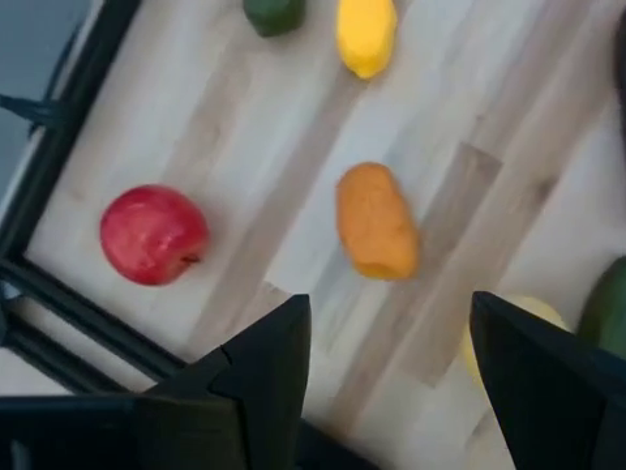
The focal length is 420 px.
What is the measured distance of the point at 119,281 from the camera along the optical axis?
41.8 cm

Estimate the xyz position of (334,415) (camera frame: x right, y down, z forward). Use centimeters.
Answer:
(1.9, 15.8, 36.7)

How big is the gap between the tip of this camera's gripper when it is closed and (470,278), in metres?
0.255

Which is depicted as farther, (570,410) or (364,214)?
(364,214)

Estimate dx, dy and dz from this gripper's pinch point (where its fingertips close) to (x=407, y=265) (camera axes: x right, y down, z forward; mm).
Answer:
(51, 3, 203)

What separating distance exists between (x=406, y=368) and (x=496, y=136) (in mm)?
207

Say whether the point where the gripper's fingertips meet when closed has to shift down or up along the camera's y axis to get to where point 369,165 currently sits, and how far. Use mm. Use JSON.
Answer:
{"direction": "up", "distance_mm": 72}

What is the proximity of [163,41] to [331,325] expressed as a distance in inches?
11.92

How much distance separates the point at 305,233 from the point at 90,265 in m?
0.217

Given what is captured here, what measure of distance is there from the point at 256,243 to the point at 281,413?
0.310 metres

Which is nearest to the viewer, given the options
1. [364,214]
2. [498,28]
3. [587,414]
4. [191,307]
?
[587,414]

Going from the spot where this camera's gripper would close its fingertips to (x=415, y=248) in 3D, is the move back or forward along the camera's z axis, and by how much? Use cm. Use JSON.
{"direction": "forward", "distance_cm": 20.5}

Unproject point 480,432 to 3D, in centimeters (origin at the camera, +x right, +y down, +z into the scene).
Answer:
(14.0, 16.5, 33.7)

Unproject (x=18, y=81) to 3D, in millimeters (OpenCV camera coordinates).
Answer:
(-994, -521, 1522)

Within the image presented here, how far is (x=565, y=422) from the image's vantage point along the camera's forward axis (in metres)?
0.063

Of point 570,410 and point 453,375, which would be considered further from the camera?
point 453,375

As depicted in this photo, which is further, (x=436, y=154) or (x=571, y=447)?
(x=436, y=154)

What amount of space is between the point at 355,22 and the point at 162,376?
34.1cm

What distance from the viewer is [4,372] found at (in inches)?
17.63

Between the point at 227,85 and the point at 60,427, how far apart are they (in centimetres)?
38.6

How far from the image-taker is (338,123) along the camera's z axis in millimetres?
365

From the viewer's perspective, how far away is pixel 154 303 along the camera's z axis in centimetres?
40.9

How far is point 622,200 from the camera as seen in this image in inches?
12.14

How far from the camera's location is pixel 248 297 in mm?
386

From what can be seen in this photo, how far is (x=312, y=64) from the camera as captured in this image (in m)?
0.370

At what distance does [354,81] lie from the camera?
36.1cm

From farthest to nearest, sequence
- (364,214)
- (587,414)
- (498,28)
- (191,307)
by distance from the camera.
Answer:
(191,307) → (498,28) → (364,214) → (587,414)
